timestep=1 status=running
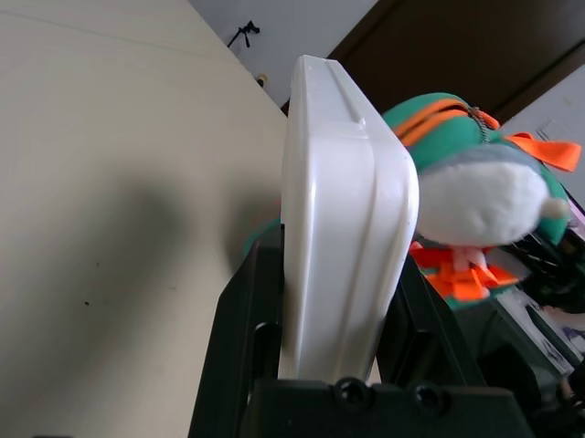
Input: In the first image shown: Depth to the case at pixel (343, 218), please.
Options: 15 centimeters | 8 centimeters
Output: 8 centimeters
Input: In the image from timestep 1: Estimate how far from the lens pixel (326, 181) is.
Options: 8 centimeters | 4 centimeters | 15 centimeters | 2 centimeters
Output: 8 centimeters
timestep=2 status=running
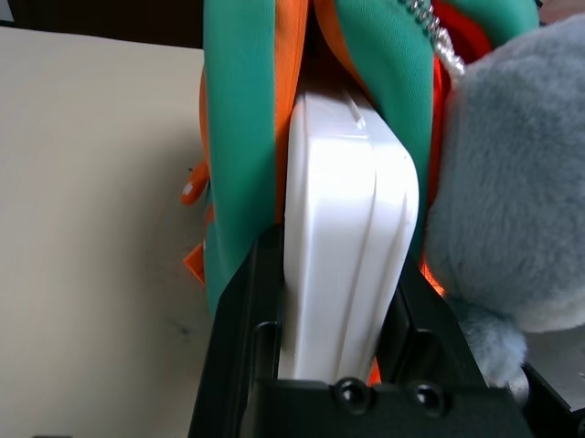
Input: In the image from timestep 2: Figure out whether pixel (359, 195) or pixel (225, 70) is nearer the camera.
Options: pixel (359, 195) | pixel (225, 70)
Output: pixel (359, 195)
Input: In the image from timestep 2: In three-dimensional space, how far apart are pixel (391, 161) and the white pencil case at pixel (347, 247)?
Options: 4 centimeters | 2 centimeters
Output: 2 centimeters
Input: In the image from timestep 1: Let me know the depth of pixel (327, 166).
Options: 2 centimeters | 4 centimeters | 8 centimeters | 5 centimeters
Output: 8 centimeters
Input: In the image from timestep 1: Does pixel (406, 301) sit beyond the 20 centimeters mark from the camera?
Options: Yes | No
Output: No
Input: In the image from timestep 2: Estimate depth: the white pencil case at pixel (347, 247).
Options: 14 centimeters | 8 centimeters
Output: 8 centimeters
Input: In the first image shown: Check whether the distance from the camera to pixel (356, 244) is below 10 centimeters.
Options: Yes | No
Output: Yes
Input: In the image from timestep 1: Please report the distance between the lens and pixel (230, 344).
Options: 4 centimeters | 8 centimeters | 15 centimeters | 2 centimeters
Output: 8 centimeters
